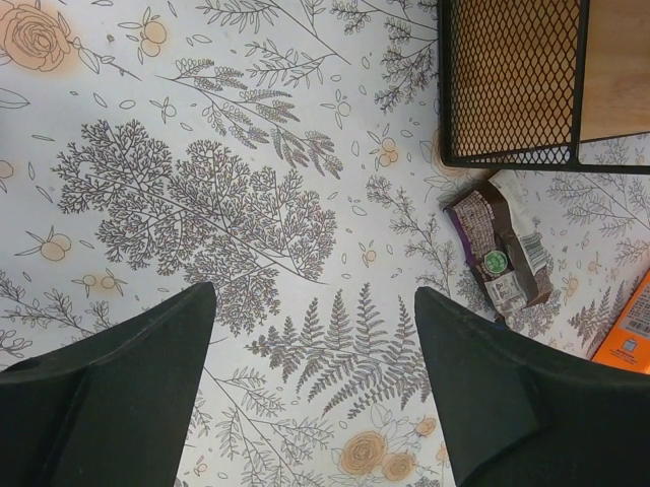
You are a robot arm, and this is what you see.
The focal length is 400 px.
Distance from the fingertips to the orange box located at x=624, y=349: 35.6 cm.
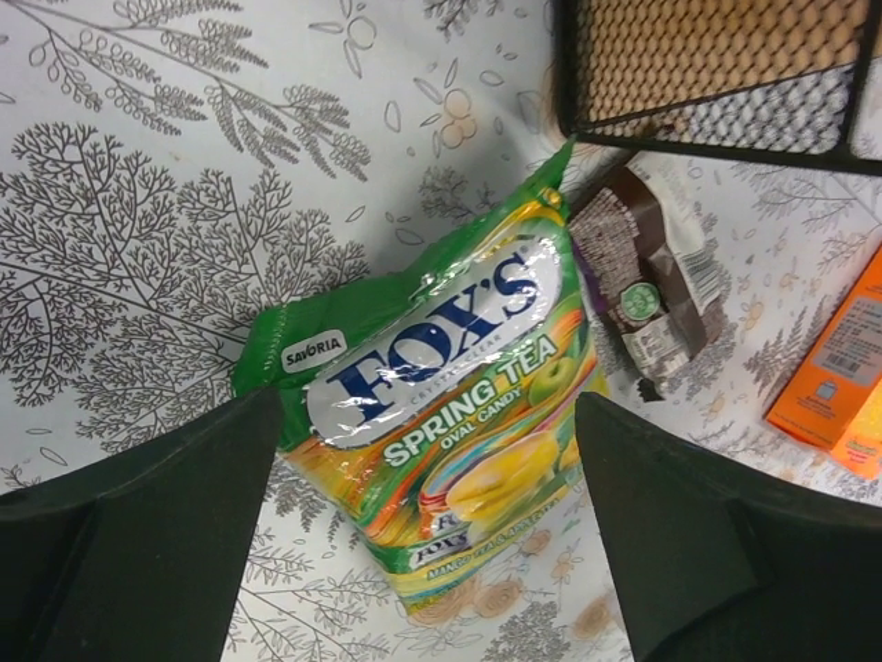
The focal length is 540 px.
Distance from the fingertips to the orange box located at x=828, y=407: 30.1 cm.
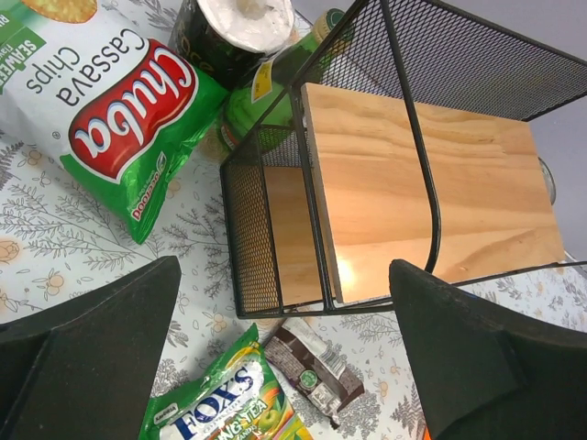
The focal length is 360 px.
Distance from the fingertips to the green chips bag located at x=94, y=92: 21.2 cm.
